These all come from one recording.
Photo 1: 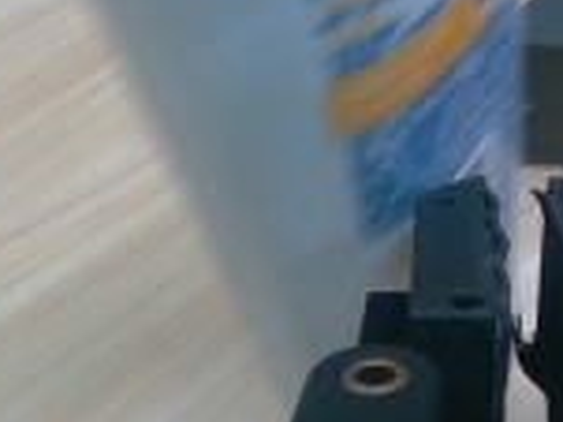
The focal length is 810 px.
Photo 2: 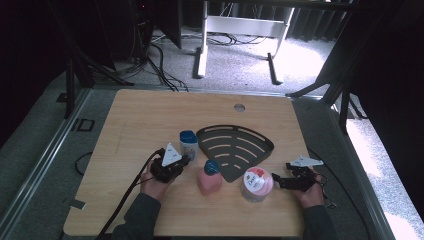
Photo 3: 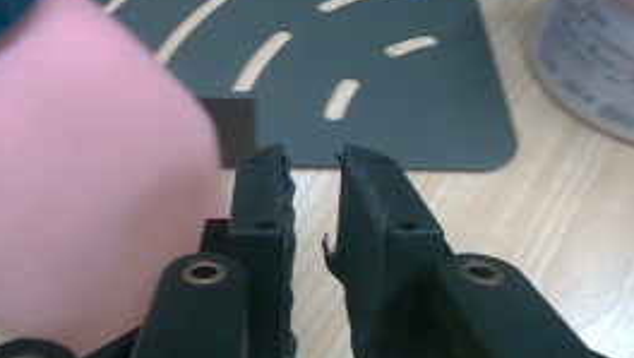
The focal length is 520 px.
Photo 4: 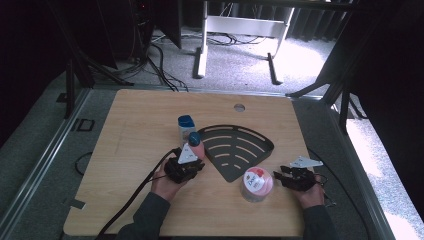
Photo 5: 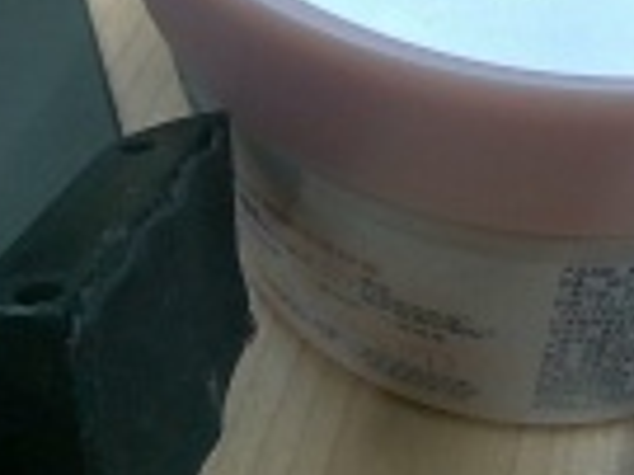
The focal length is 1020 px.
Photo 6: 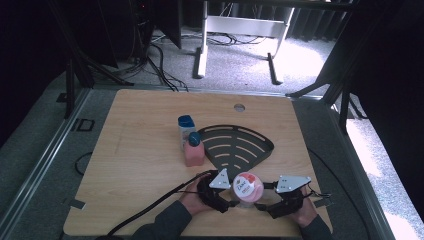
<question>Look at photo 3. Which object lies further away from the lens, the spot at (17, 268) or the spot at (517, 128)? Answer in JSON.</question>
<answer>{"answer": "spot at (517, 128)"}</answer>
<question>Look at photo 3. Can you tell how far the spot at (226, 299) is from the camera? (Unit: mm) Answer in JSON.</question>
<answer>{"answer_mm": 65}</answer>
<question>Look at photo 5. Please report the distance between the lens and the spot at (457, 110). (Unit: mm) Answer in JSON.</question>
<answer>{"answer_mm": 69}</answer>
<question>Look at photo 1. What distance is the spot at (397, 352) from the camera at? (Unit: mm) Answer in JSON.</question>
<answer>{"answer_mm": 74}</answer>
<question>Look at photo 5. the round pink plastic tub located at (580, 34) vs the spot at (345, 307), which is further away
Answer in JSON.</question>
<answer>{"answer": "spot at (345, 307)"}</answer>
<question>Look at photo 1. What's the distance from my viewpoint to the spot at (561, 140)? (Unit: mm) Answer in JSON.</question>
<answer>{"answer_mm": 194}</answer>
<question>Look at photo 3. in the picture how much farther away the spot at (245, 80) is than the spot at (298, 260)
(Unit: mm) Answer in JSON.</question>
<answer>{"answer_mm": 42}</answer>
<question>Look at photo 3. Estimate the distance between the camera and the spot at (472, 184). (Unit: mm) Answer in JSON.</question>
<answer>{"answer_mm": 200}</answer>
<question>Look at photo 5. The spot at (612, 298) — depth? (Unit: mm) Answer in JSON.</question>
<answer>{"answer_mm": 86}</answer>
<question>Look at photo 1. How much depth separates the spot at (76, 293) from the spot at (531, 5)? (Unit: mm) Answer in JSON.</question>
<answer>{"answer_mm": 34}</answer>
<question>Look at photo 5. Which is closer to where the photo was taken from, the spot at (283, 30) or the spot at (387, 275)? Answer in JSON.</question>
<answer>{"answer": "spot at (283, 30)"}</answer>
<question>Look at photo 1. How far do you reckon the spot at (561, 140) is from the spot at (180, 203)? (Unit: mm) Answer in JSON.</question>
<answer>{"answer_mm": 100}</answer>
